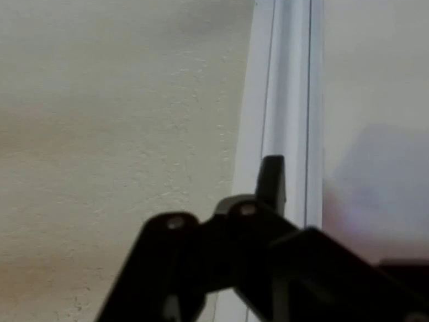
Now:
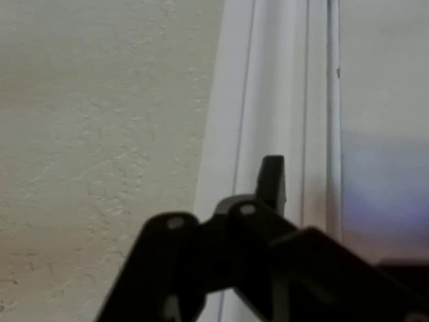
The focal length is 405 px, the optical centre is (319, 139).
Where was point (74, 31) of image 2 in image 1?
[123, 91]
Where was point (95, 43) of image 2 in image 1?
[141, 102]
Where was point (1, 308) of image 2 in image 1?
[79, 308]
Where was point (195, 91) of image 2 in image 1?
[222, 144]
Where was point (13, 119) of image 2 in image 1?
[78, 162]
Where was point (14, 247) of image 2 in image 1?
[86, 262]
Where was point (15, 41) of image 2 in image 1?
[75, 98]
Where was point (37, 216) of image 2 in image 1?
[103, 239]
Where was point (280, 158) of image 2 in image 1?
on the gripper
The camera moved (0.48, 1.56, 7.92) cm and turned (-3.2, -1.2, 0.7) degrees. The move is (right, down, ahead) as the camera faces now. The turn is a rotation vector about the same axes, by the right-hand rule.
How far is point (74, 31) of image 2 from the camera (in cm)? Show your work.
Match in image 1: (123, 91)
Lens distortion: small
Corrected for the turn = (123, 91) rotated by (3.2, 1.2, -0.7) degrees = (131, 71)
Shift in x = 131 - 74 = 57 px
Pixels from centre = 131 - 319 = -188 px
Depth = (focal length * move right - pixels from centre * move ahead) / shift = (405 * 0.48 - (-188) * 7.92) / 57 = (194.4 - (-1488.96)) / 57 = 1683.36 / 57 = 29.5 cm
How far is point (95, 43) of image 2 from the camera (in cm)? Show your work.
Match in image 1: (141, 102)
Lens distortion: small
Corrected for the turn = (141, 102) rotated by (3.2, 1.2, -0.7) degrees = (149, 82)
Shift in x = 149 - 95 = 54 px
Pixels from centre = 149 - 319 = -170 px
Depth = (focal length * move right - pixels from centre * move ahead) / shift = (405 * 0.48 - (-170) * 7.92) / 54 = (194.4 - (-1346.4)) / 54 = 1540.8 / 54 = 28.5 cm
